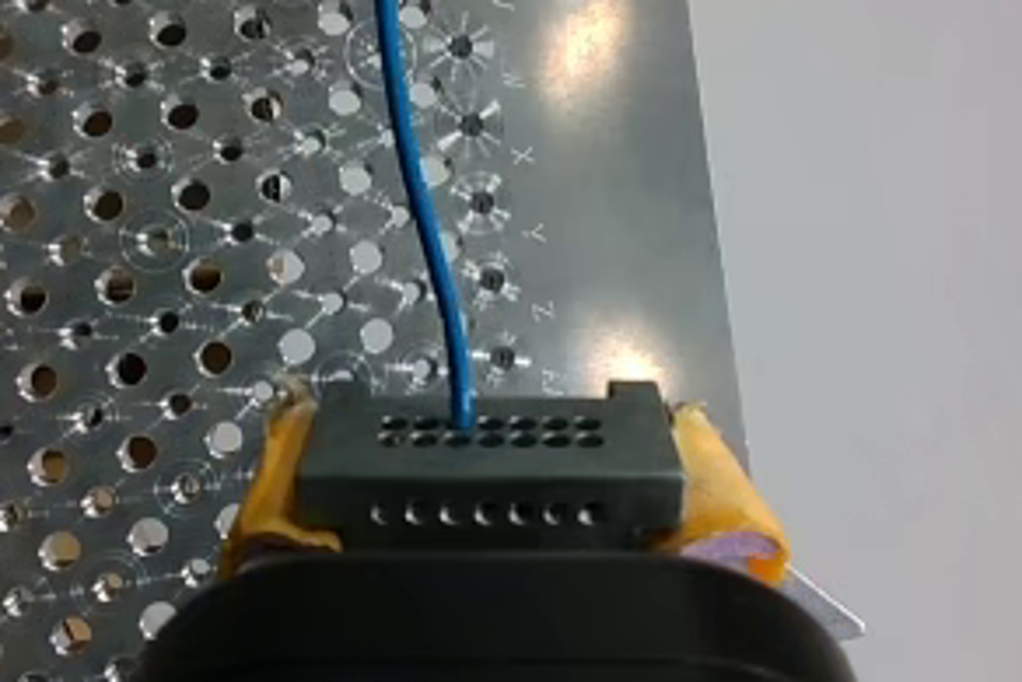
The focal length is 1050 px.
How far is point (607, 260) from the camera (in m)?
0.270
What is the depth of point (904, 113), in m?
0.293
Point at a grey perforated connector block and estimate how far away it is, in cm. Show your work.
Position in the image: (558, 477)
Edges: (302, 465), (677, 465)
Span in the image = 677 - 302 = 375 px
True span ≈ 3.9 cm
Depth = focal length · true span / span in the image = 1050 · 3.9 / 375 = 10.9 cm
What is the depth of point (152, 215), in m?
0.252
